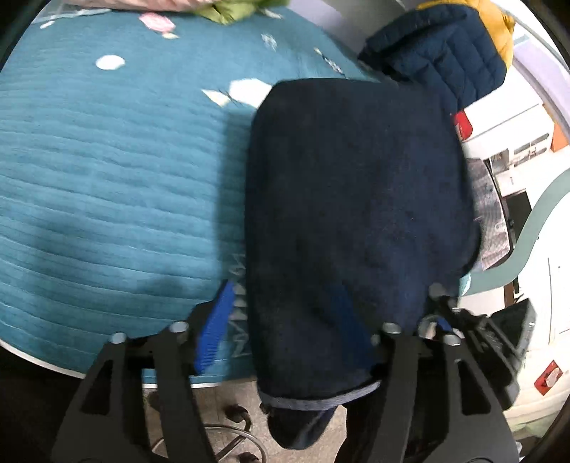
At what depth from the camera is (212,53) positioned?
26.2 cm

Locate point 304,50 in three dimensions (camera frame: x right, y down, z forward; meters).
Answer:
(0.053, -0.501, 0.459)

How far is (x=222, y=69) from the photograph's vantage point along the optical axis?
0.863 feet

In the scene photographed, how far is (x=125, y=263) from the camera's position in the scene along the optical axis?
13.9 cm

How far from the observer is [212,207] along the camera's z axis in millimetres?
200

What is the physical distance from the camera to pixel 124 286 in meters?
0.13

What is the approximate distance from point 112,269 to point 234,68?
0.33m

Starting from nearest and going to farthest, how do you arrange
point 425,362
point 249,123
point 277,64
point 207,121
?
point 425,362, point 207,121, point 249,123, point 277,64

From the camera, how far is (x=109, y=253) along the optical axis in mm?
132

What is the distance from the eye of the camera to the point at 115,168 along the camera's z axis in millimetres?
150

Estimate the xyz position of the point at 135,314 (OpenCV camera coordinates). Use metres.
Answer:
(-0.116, 0.065, 0.130)

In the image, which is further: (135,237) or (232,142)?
(232,142)

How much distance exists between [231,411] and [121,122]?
688mm

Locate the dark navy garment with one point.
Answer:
(356, 214)

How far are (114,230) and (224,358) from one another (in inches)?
5.59

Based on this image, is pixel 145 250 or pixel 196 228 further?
pixel 196 228

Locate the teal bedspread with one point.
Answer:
(107,171)

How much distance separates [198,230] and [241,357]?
0.12 metres

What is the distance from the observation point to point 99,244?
0.423ft
